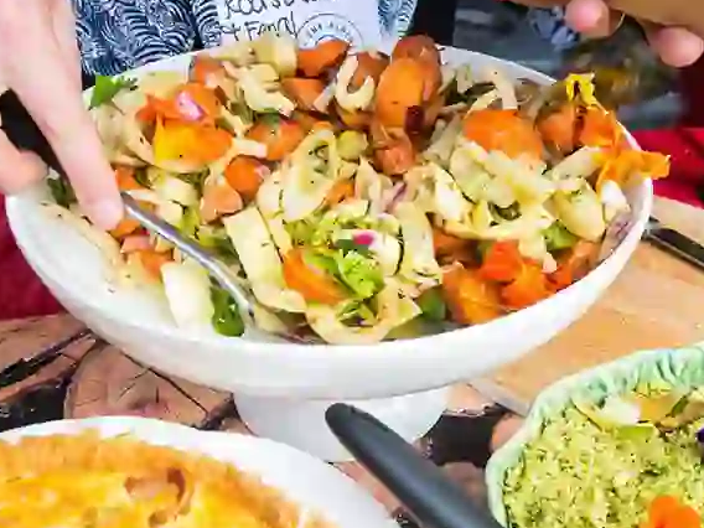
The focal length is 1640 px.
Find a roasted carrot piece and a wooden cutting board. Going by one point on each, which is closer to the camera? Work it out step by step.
Roasted carrot piece: pixel (503, 133), depth ≈ 82.8 cm
Wooden cutting board: pixel (674, 306), depth ≈ 94.7 cm
Depths: 82.8 < 94.7
Closer to the camera: roasted carrot piece
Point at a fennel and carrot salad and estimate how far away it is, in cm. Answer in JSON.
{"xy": [360, 185], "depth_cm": 82.9}
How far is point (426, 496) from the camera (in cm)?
70.2
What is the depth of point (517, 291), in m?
0.764
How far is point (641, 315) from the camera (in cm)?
93.7
